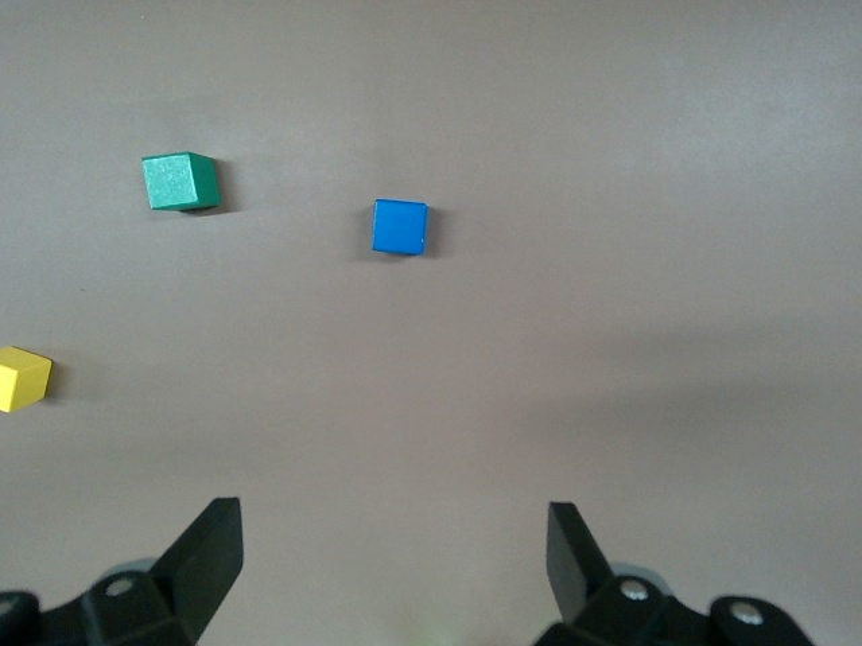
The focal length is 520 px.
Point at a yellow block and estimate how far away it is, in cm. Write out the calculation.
Location: (24, 370)
Edges: (25, 351), (25, 405)
Span in the image = 405 - 351 = 54 px
True span ≈ 5.9 cm
Distance from the camera = focal length * true span / span in the image = 520 * 5.9 / 54 = 56.8 cm
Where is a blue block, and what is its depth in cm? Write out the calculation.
Location: (399, 221)
Edges: (374, 224), (425, 229)
Span in the image = sqrt((425 - 374)^2 + (229 - 224)^2) = 51 px
True span ≈ 4.9 cm
Distance from the camera = focal length * true span / span in the image = 520 * 4.9 / 51 = 50.0 cm
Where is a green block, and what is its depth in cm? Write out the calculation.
Location: (181, 182)
Edges: (146, 186), (215, 176)
Span in the image = sqrt((215 - 146)^2 + (186 - 176)^2) = 70 px
True span ≈ 6.5 cm
Distance from the camera = focal length * true span / span in the image = 520 * 6.5 / 70 = 48.3 cm
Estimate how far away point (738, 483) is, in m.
0.594
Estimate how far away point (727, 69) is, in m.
0.515
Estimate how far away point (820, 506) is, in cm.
59.7
